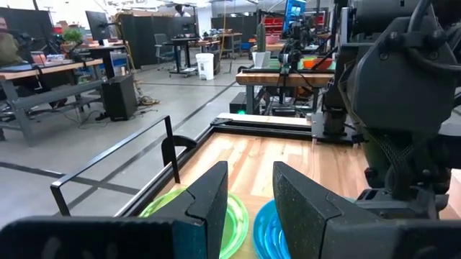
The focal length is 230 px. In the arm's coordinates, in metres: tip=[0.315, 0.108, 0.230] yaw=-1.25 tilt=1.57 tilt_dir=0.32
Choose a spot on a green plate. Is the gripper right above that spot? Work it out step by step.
Green plate: pixel (235, 222)
Going straight down, the gripper lands: below the image
Gap right in the image ≈ -0.015 m
Gap up in the image ≈ 0.179 m
Image right, in the arm's axes = (cos(yaw), sin(yaw)) = (cos(-1.25), sin(-1.25)) = (0.315, -0.949)
Image up, in the arm's axes = (-sin(yaw), cos(yaw)) = (0.949, 0.315)
Move = gap right × image right + gap up × image up = -0.015 × (0.315, -0.949) + 0.179 × (0.949, 0.315) = (0.165, 0.071) m
Goal = tip + move = (0.315, 0.108) + (0.165, 0.071) = (0.480, 0.179) m
Length of the move = √(0.165² + 0.071²) = 0.180 m
Lined up (within 0.02 m)? 0.180 ≥ 0.02, so no
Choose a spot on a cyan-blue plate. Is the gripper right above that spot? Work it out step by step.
Cyan-blue plate: pixel (269, 242)
Going straight down, the gripper lands: below the image
Gap right in the image ≈ 0.028 m
Gap up in the image ≈ 0.142 m
Image right, in the arm's axes = (cos(yaw), sin(yaw)) = (cos(-1.25), sin(-1.25)) = (0.315, -0.949)
Image up, in the arm's axes = (-sin(yaw), cos(yaw)) = (0.949, 0.315)
Move = gap right × image right + gap up × image up = 0.028 × (0.315, -0.949) + 0.142 × (0.949, 0.315) = (0.144, 0.018) m
Goal = tip + move = (0.315, 0.108) + (0.144, 0.018) = (0.459, 0.126) m
Length of the move = √(0.144² + 0.018²) = 0.145 m
Lined up (within 0.02 m)? 0.145 ≥ 0.02, so no
